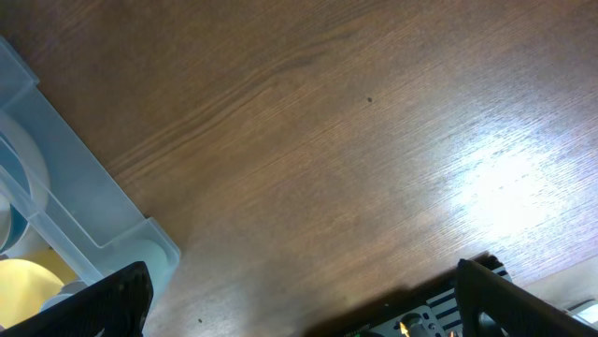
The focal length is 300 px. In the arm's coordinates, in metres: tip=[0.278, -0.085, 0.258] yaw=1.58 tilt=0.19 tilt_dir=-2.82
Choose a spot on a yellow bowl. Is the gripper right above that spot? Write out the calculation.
Yellow bowl: at (30, 285)
Where the gripper would land: (311, 140)
Offset right in the picture ≈ -0.331 m
Offset up in the picture ≈ -0.166 m
Picture right, in the arm's axes = (cos(yaw), sin(yaw)) = (cos(1.58), sin(1.58)) = (-0.009, 1.000)
Picture up, in the arm's axes = (-sin(yaw), cos(yaw)) = (-1.000, -0.009)
Move = offset right × picture right + offset up × picture up = -0.331 × (-0.009, 1.000) + (-0.166) × (-1.000, -0.009) = (0.169, -0.330) m
Goal = tip + move = (0.278, -0.085) + (0.169, -0.330) = (0.447, -0.415) m
Length of the move = √(0.169² + (-0.330)²) = 0.371 m
Lined up (within 0.02 m)? 0.371 ≥ 0.02, so no
